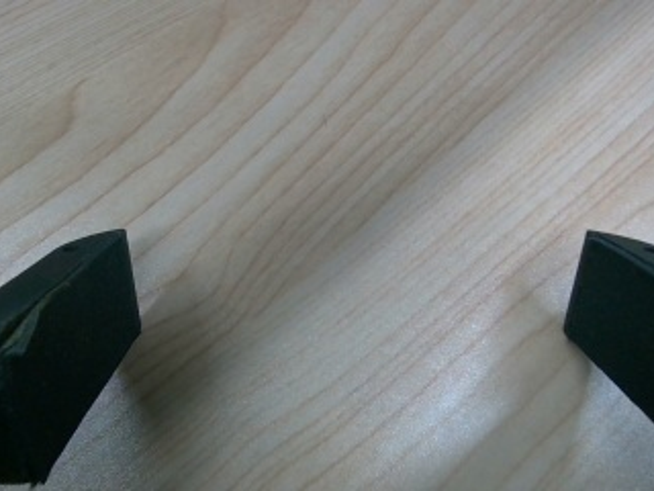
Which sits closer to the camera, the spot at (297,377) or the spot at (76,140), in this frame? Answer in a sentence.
The spot at (297,377) is in front.

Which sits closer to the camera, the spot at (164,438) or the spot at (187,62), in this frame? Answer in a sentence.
The spot at (164,438) is in front.

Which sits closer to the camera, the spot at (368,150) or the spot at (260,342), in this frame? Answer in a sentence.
The spot at (260,342) is in front.

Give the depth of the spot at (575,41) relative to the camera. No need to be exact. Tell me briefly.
14 centimetres, roughly.

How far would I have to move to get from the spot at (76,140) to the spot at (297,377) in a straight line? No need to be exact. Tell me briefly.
About 9 centimetres.

